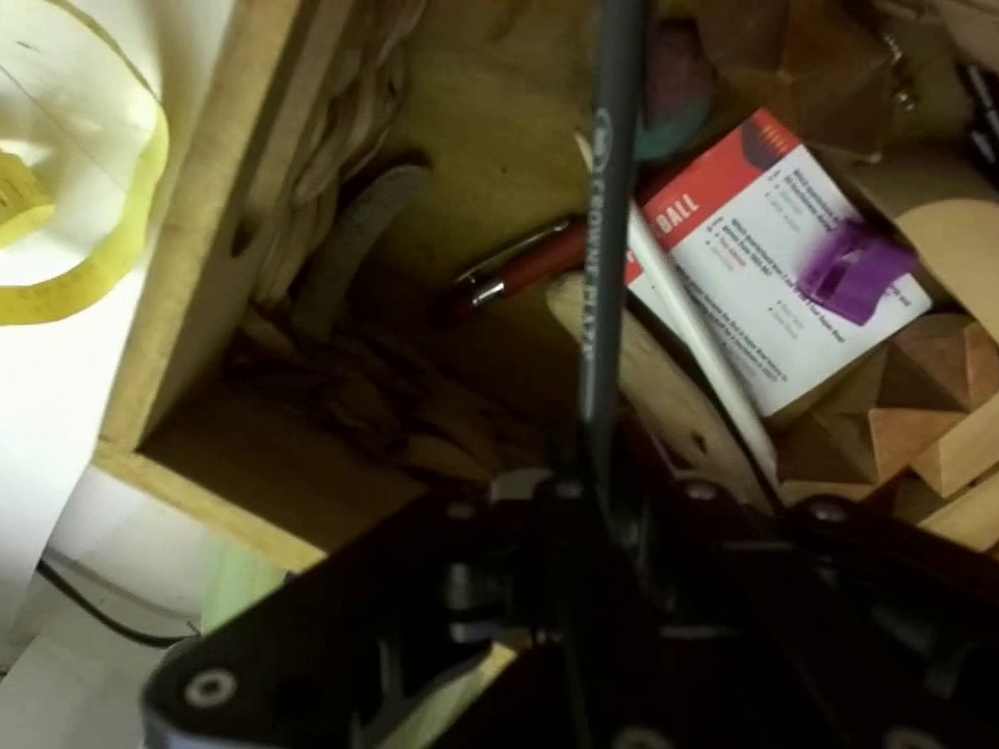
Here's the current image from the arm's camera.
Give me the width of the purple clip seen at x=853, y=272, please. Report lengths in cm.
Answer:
2.2 cm
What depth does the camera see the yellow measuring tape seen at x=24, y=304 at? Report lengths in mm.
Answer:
258 mm
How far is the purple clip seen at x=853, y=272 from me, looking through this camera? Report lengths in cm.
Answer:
22.3 cm
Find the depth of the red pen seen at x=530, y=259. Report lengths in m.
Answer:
0.245 m
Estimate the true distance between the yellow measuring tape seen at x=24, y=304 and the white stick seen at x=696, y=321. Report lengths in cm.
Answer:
22.2 cm
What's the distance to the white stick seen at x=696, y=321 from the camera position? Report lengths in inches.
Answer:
9.5 in
